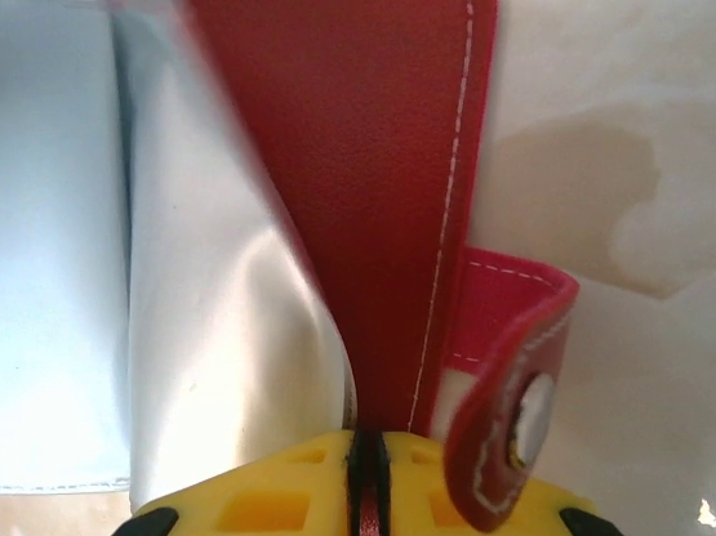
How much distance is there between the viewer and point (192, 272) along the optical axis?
91 mm

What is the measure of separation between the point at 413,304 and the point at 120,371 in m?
0.059

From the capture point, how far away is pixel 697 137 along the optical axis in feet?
0.234

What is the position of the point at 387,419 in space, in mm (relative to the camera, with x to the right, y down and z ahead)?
(5, 28, 93)

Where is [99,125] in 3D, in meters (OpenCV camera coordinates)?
(-0.046, -0.025, 0.091)

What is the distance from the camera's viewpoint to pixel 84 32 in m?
0.088

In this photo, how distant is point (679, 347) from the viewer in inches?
3.01

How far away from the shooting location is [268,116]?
3.51 inches

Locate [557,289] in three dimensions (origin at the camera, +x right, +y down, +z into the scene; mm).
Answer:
(32, 3, 80)

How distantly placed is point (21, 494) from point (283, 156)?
0.093m

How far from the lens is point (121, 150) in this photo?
0.091m

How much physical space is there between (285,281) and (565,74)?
5.6cm

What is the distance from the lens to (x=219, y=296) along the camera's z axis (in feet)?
0.297

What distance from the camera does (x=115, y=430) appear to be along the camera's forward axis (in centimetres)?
10.3

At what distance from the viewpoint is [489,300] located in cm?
8.4

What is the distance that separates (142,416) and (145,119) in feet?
0.183

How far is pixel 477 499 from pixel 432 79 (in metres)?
0.061

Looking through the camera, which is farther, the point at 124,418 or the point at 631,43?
the point at 124,418

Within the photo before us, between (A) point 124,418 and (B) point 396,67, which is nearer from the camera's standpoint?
(B) point 396,67

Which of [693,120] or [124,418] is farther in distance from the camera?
[124,418]

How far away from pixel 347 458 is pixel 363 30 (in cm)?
6.9
